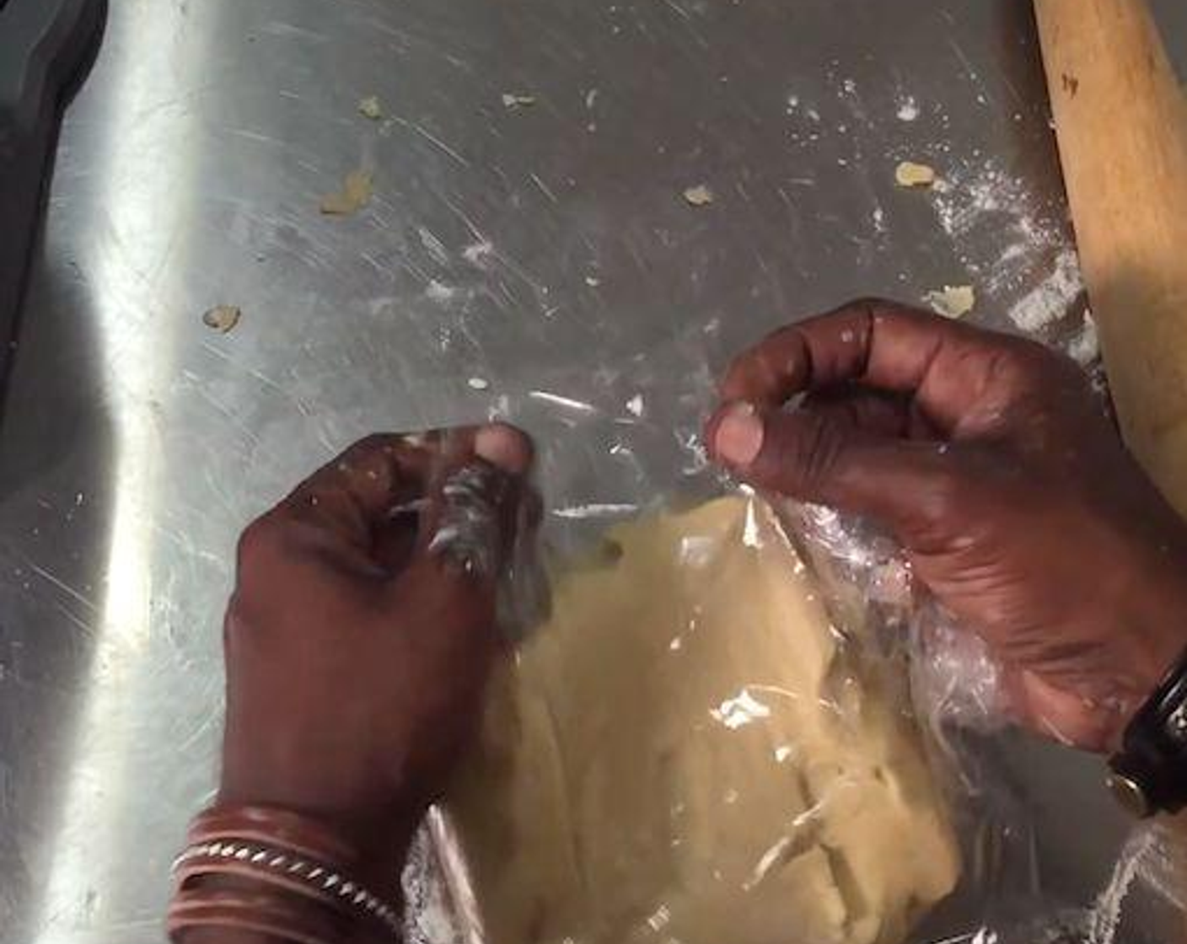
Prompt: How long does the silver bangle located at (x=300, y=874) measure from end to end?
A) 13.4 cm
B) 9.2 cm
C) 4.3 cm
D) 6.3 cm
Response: D

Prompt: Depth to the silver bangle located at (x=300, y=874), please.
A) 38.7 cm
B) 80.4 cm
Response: B

